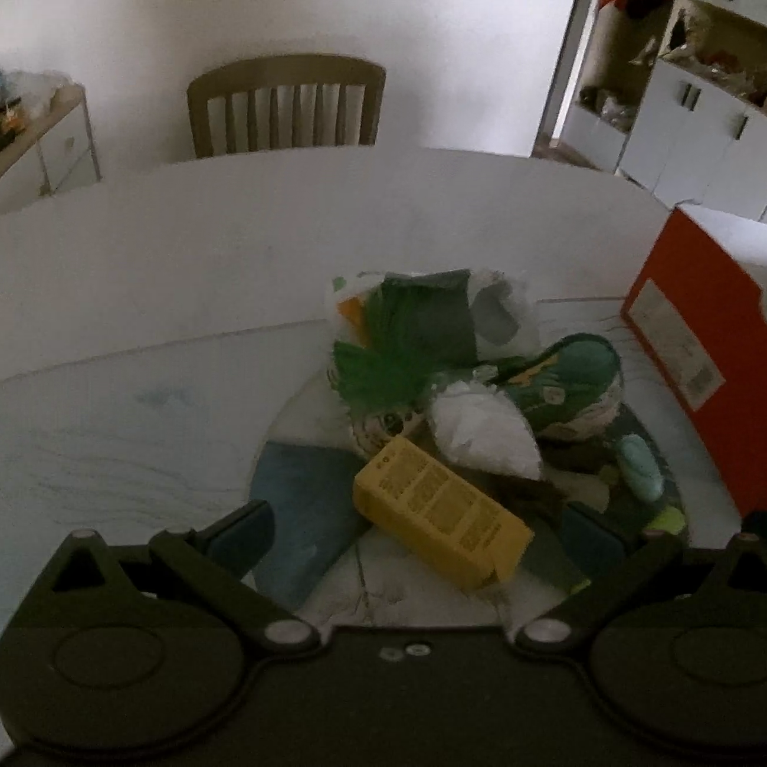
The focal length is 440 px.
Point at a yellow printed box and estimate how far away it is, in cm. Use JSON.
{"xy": [463, 534], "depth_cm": 15.7}
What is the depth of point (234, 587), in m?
0.069
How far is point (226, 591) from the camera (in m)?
0.067
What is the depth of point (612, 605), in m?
0.065
